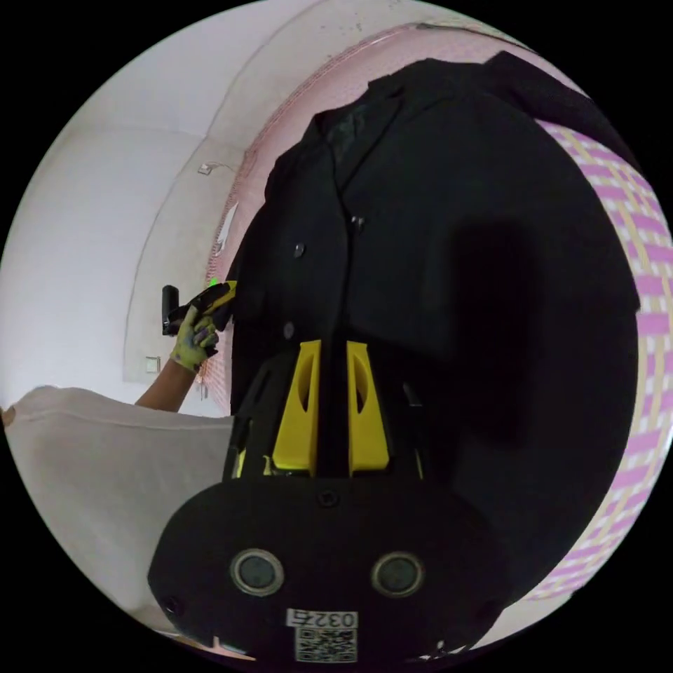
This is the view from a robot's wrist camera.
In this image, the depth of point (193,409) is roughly 110.9 cm.
